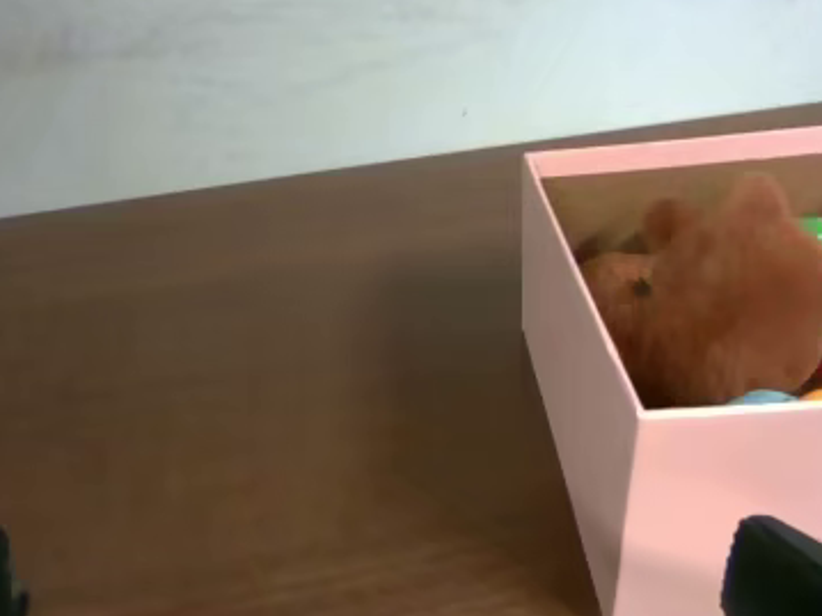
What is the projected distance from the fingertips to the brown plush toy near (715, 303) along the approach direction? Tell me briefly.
Around 19.3cm forward.
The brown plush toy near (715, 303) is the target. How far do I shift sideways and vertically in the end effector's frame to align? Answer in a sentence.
Aligning the claw with the brown plush toy near (715, 303) in the gripper frame takes 13.4cm to the right and 6.0cm down.
